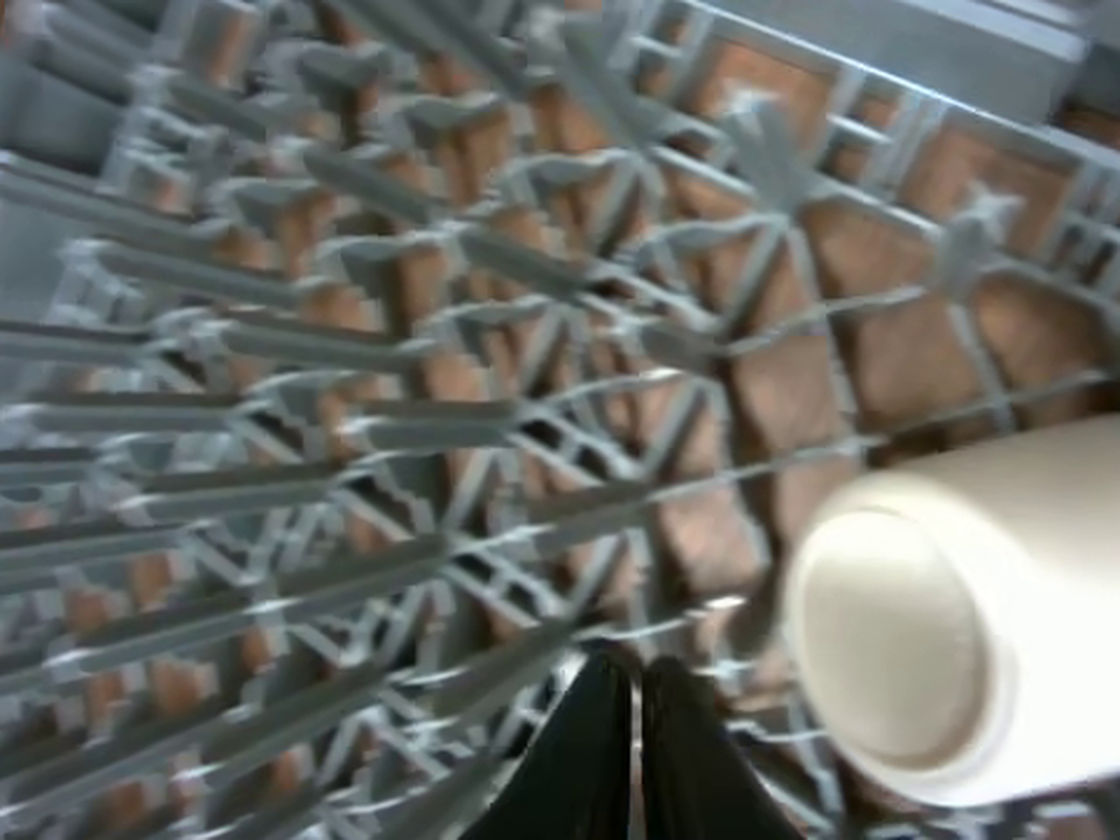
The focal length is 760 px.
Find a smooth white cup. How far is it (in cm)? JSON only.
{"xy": [1062, 593], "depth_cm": 12.8}
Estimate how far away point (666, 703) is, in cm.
7.7
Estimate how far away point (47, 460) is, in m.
0.305
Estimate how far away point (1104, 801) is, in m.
0.205
